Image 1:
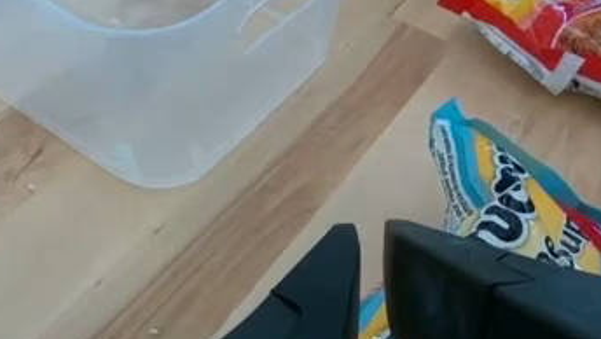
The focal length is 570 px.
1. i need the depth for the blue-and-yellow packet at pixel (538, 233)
142 mm
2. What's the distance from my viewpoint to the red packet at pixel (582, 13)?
261 mm
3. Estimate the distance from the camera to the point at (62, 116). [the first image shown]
213 mm
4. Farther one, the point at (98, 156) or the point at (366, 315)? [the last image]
the point at (98, 156)
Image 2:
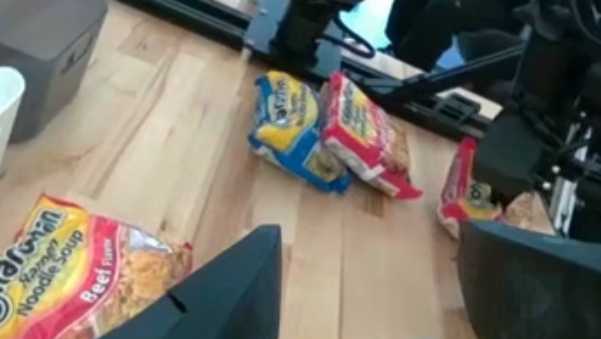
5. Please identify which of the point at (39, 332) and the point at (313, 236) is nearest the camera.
the point at (39, 332)
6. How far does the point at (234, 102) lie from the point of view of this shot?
606 mm
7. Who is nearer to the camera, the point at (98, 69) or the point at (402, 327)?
the point at (402, 327)
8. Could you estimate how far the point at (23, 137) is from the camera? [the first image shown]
231 mm
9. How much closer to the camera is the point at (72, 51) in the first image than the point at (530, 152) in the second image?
294 mm
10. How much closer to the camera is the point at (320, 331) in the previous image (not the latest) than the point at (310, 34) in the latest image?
615 mm
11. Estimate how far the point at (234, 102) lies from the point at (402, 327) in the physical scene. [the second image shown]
293 mm
